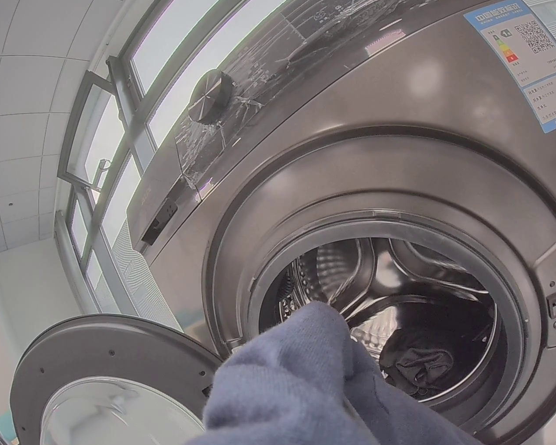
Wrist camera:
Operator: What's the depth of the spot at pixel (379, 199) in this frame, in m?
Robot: 0.178 meters
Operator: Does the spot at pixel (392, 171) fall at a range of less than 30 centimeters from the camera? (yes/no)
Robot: Yes
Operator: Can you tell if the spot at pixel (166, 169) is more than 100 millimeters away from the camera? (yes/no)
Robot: Yes
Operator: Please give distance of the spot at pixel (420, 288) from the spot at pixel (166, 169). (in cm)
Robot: 50.0 centimeters
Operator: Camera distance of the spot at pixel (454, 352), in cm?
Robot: 23.0 centimeters
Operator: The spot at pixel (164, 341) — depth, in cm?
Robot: 26.4 centimeters
